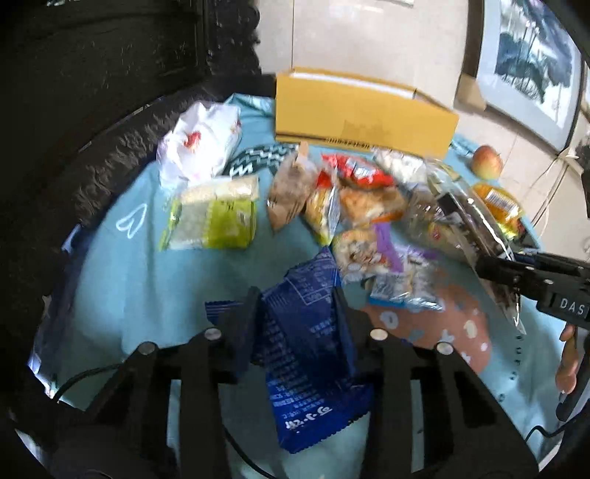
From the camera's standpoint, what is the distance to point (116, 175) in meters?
0.209

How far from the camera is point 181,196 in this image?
0.253 meters

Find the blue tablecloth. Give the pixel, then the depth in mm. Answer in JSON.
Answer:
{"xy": [121, 287], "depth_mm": 165}

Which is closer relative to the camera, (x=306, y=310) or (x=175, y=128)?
(x=306, y=310)

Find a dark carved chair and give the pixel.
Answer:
(92, 92)

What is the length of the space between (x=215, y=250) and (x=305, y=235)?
0.307 feet

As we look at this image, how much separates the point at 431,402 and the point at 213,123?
1.313 ft

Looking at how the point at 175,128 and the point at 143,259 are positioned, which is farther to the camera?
the point at 175,128

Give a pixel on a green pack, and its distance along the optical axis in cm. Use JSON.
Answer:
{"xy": [214, 217], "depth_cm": 22.9}

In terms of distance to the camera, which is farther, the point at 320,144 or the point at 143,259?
the point at 320,144

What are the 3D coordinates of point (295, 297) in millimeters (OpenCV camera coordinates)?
(1, 30, 104)

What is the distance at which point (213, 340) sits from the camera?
71 millimetres

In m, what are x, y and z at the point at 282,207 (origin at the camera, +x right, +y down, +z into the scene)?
(-0.011, -0.027, 0.224)

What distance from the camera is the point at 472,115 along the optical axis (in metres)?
0.463

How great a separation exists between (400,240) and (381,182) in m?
0.068

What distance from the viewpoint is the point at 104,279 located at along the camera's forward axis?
0.536ft

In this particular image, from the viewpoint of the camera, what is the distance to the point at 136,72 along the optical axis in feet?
0.717

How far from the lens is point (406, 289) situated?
18.2 centimetres

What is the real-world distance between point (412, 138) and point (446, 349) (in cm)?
37.8

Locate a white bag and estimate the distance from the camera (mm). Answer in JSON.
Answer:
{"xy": [201, 143], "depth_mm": 279}

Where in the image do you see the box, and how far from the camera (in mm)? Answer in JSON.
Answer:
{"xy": [363, 114], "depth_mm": 321}

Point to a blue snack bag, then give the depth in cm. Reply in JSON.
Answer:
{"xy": [309, 342], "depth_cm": 9.1}

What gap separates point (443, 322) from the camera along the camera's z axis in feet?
0.543
